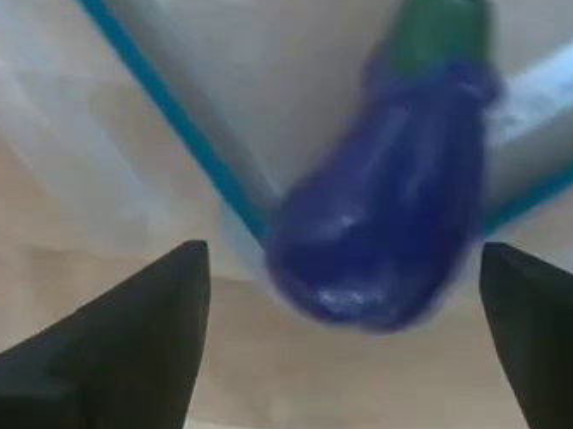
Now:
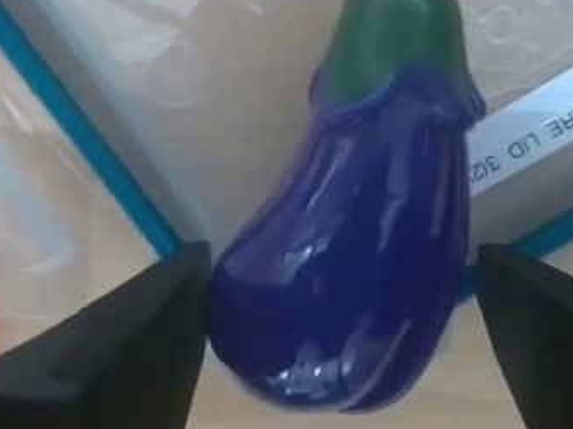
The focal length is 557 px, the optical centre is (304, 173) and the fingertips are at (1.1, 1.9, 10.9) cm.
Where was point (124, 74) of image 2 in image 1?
[199, 48]
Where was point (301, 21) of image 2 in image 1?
out of view
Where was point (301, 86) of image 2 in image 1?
[349, 54]
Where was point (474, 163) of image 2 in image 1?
[498, 122]
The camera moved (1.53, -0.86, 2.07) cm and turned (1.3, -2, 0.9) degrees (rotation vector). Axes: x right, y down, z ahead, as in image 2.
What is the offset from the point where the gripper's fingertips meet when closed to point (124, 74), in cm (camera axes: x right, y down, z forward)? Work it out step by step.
Same point in image 1: (199, 48)
Lens distortion: small
With the camera's turn undone = (199, 48) rotated by (-1.3, 2, -0.9) degrees = (218, 63)
Disparity in x = 218 - 124 = 94 px
Pixels from centre = 218 - 304 = -86 px
Depth = (focal length * move right - pixels from centre * move ahead) / disparity = (557 * 1.53 - (-86) * 2.07) / 94 = (852.21 - (-178.02)) / 94 = 1030.23 / 94 = 11.0 cm
Right of the camera = (x - centre x) * depth / focal length = (124 - 304) * 11.0 / 557 = -3.6 cm
Down from the camera = (y - centre y) * depth / focal length = (74 - 173) * 11.0 / 557 = -2.0 cm
From the fingertips = (right, down, depth) - fingertips = (-3.6, -2.0, 11.0) - (1.1, 1.9, 10.9) = (-4.7, -3.9, 0.1) cm
Would the fingertips close on that exact spot? no
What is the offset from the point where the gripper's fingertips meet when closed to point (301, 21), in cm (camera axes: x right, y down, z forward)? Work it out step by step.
Same point in image 1: out of view, so can't triangulate
Depth: about 10.6 cm
Right of the camera = (x - centre x) * depth / focal length = (301 - 304) * 10.6 / 557 = -0.1 cm
Down from the camera = (y - centre y) * depth / focal length = (21 - 173) * 10.6 / 557 = -2.9 cm
From the fingertips = (right, down, depth) - fingertips = (-0.1, -2.9, 10.6) - (1.1, 1.9, 10.9) = (-1.2, -4.8, -0.3) cm
Would the fingertips close on that exact spot? no
